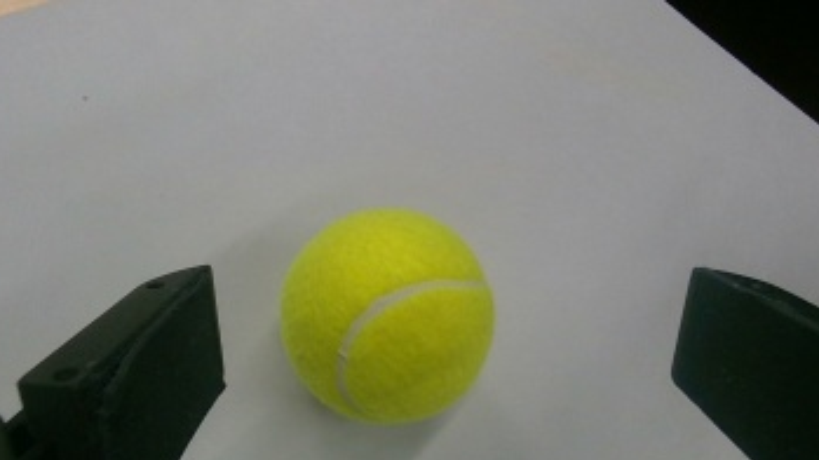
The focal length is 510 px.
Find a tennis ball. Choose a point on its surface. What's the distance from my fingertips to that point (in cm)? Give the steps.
Where the fingertips would meet: pixel (439, 291), depth ≈ 11.2 cm
Tennis ball: pixel (386, 299), depth ≈ 13.1 cm
Ahead = object depth - fingertip depth = 13.1 - 11.2 = 1.9 cm
Right of the fingertips ≈ -1.2 cm
Down from the fingertips ≈ 0.2 cm
Distance = sqrt(ahead^2 + right^2 + down^2) = sqrt(1.9^2 + (-1.2)^2 + 0.2^2) = 2.3 cm
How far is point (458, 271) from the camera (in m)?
0.14
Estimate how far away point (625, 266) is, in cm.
24.6
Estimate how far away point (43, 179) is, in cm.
18.4
